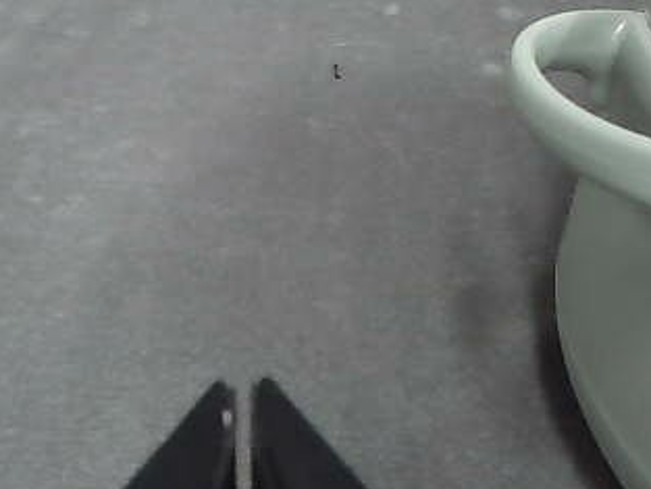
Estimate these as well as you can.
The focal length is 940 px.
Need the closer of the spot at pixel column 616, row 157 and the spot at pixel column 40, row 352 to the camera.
The spot at pixel column 616, row 157.
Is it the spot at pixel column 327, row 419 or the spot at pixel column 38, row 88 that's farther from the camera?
The spot at pixel column 38, row 88.
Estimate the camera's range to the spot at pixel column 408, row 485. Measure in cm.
Around 26.7cm.
